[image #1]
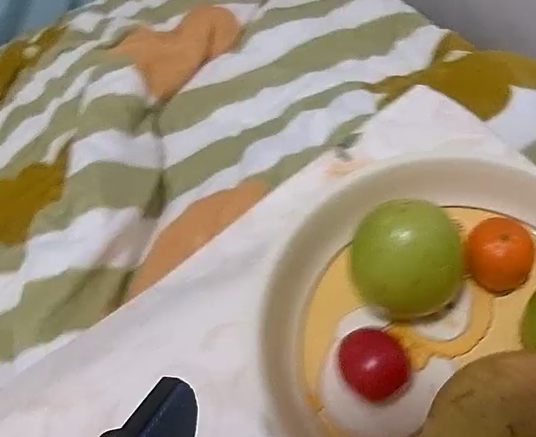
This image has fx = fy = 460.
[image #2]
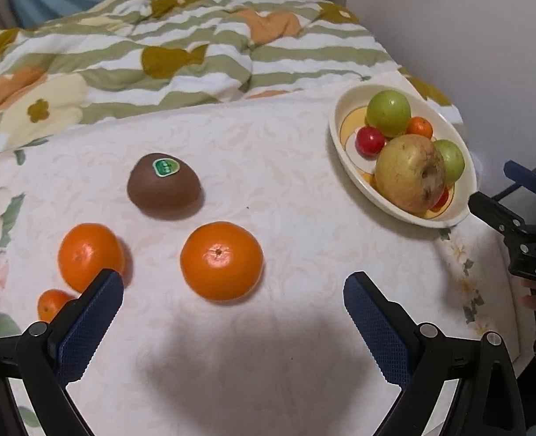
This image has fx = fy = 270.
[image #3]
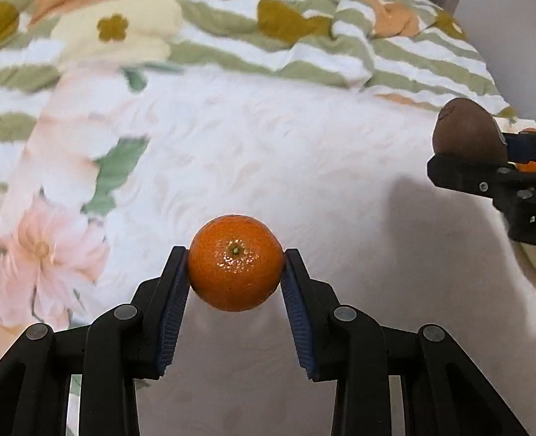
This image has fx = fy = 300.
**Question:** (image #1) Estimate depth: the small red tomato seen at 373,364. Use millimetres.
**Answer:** That's 173mm.

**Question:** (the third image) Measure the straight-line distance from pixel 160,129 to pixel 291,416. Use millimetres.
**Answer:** Roughly 218mm in a straight line.

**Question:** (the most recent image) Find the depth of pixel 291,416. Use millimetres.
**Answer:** 158mm from the camera.

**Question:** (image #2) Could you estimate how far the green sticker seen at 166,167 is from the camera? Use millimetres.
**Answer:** Around 203mm.

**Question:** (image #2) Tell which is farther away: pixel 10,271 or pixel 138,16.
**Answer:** Pixel 138,16 is deeper.

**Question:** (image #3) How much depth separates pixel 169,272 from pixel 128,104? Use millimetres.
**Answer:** About 117mm further away.

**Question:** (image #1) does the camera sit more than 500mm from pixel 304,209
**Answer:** no

